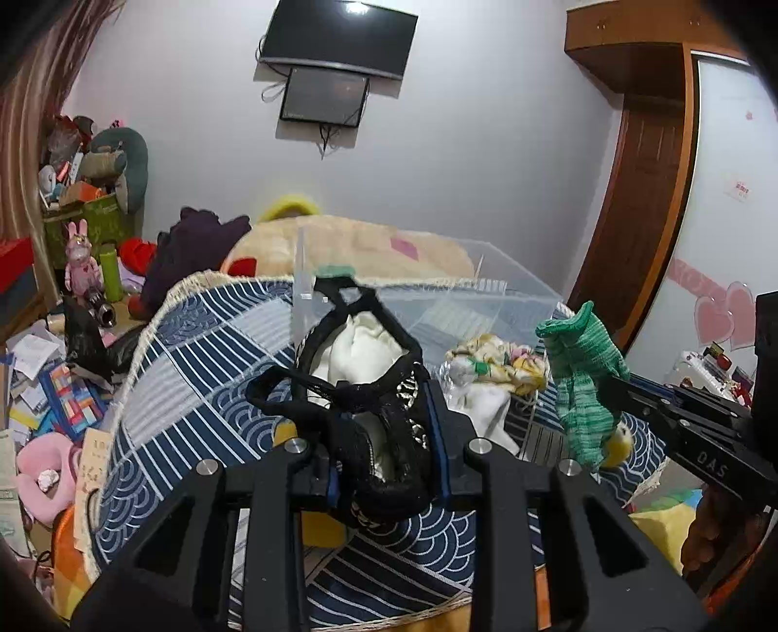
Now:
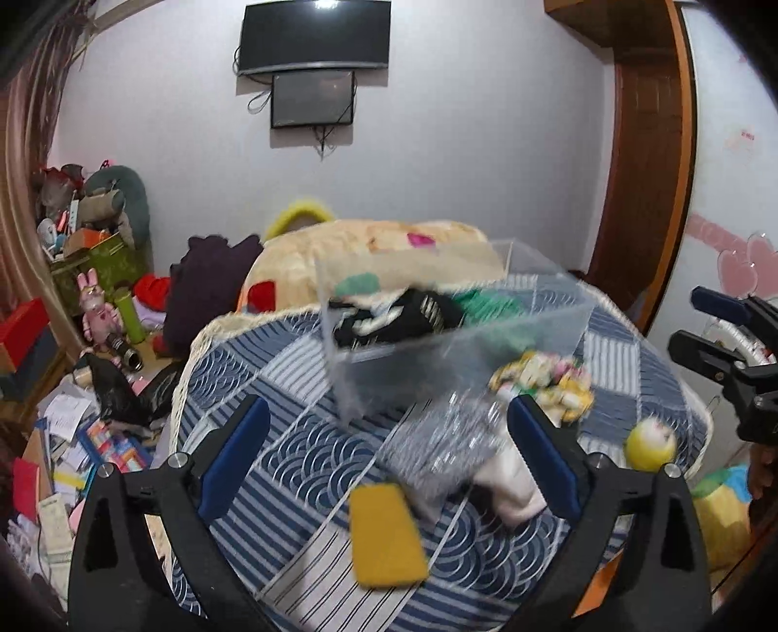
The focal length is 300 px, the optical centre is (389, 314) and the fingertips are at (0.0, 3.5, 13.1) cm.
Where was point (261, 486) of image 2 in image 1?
[206, 419]
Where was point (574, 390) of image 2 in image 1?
[529, 370]
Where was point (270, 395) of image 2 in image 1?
[234, 341]
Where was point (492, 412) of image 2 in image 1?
[441, 372]
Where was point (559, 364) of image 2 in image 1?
[516, 348]
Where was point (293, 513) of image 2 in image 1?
[232, 448]
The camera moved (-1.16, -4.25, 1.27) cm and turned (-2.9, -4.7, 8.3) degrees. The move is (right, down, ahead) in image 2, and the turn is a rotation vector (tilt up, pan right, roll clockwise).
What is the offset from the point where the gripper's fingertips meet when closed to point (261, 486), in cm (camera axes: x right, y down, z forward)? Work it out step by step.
Same point in image 1: (206, 419)
Lens distortion: too large to triangulate
Depth ≈ 18.0 cm
Right of the camera ≈ -9.4 cm
Down from the camera ≈ 12.7 cm
Offset = (right, down, depth) − fingertips = (-9.4, 12.7, 18.0) − (0.0, 3.5, 13.1) = (-9.4, 9.2, 4.9) cm
Between the fingers? no
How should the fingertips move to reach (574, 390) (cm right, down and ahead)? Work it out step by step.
Same point in image 1: (529, 370)
Lens distortion: too large to triangulate
Depth ≈ 19.2 cm
Right of the camera ≈ 14.2 cm
Down from the camera ≈ 5.8 cm
Offset = (right, down, depth) − fingertips = (14.2, 5.8, 19.2) − (0.0, 3.5, 13.1) = (14.2, 2.3, 6.1) cm
Between the fingers? no
